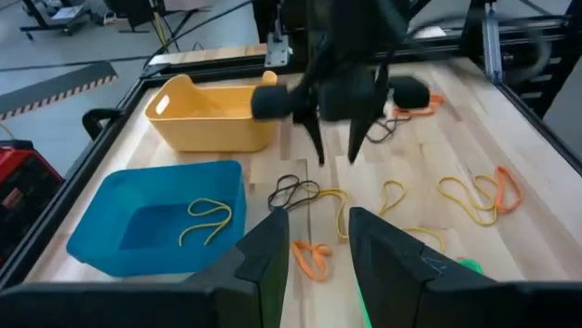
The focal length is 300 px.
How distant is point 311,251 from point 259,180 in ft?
0.47

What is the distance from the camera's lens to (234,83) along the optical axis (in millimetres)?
675

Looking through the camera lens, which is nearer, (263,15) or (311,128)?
(311,128)

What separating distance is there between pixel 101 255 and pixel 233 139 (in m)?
0.23

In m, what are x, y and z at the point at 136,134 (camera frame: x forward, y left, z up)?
(0.571, 0.293, 0.055)

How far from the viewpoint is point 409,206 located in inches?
15.39

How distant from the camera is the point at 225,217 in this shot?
1.336 feet

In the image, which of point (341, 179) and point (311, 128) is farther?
point (341, 179)

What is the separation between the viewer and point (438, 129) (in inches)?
19.42

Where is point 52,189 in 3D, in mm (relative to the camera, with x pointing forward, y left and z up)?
(1581, 1259, -136)

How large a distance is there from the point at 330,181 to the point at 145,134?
364 mm

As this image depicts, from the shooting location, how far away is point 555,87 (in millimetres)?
686

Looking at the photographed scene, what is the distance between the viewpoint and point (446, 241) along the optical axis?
1.148ft

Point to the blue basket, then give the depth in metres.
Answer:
(103, 229), 0.374 metres

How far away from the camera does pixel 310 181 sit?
0.44m

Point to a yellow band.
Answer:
[226, 217]

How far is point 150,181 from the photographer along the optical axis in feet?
1.34

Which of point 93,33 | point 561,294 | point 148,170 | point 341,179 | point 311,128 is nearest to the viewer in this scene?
point 561,294

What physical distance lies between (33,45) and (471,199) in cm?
471.7
